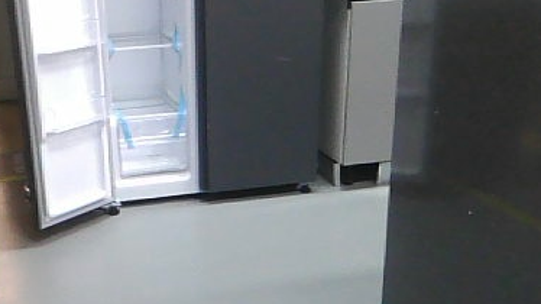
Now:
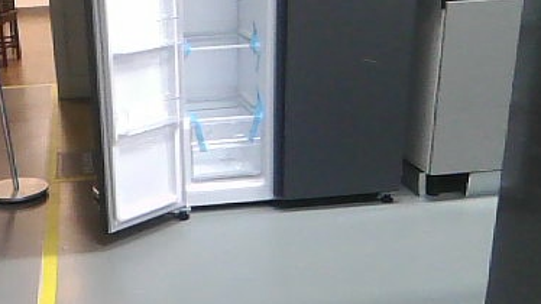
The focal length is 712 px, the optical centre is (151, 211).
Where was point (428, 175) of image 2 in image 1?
[342, 166]
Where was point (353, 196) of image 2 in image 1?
[274, 187]
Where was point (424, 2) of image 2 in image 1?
[331, 2]
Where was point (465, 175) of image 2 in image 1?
[375, 165]
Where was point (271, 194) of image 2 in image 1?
[197, 187]
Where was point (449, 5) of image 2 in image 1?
[354, 5]
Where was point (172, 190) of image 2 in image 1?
[102, 186]
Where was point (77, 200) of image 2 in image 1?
[9, 200]
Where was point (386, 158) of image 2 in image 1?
[303, 150]
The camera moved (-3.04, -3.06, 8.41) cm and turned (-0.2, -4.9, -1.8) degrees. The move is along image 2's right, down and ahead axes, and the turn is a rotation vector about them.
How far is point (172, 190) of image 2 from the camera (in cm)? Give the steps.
In image 1: (102, 186)
Lens distortion: small
Corrected for the turn = (102, 186) rotated by (0.2, 4.9, 1.8) degrees = (164, 183)
Parallax in x = 164 - 172 = -8 px, too small to triangulate
Depth ≈ 259.8 cm
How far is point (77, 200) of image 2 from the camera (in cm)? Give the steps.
In image 1: (9, 200)
Lens distortion: small
Corrected for the turn = (9, 200) rotated by (0.2, 4.9, 1.8) degrees = (72, 194)
Parallax in y = 194 - 200 = -6 px, too small to triangulate
Depth ≈ 291.0 cm
